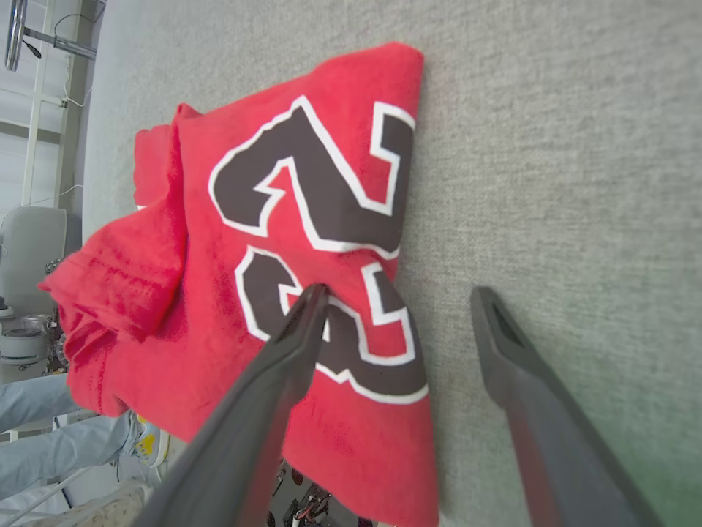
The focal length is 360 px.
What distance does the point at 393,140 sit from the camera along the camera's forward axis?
3.94 inches

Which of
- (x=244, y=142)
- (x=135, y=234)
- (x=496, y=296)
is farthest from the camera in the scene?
(x=135, y=234)

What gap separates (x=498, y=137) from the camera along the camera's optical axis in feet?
0.297

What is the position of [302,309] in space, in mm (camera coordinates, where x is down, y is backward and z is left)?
(12, -99, 13)

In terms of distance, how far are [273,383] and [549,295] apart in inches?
2.68

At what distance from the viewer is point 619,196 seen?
0.073 metres

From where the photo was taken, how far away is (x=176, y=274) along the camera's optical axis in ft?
0.548

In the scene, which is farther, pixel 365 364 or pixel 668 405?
pixel 365 364

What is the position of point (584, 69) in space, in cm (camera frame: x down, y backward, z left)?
(-4.4, -7.6, -5.3)

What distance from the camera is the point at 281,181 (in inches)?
4.41

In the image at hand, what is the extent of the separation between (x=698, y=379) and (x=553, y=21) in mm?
86

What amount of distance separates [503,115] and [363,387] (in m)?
0.087

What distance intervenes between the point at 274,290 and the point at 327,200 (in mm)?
41

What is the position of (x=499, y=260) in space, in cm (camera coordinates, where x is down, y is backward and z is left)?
(-0.1, -9.3, -4.0)

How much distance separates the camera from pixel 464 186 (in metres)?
0.098

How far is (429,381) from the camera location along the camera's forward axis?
0.112 meters

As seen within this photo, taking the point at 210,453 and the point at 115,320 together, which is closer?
the point at 210,453

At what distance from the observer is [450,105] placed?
10.0cm

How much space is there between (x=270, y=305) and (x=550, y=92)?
0.104m

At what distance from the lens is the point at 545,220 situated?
0.084m

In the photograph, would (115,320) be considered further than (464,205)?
Yes

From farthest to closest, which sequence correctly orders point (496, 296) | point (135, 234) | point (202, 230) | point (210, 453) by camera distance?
point (135, 234) → point (202, 230) → point (496, 296) → point (210, 453)

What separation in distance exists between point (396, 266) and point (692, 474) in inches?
3.34
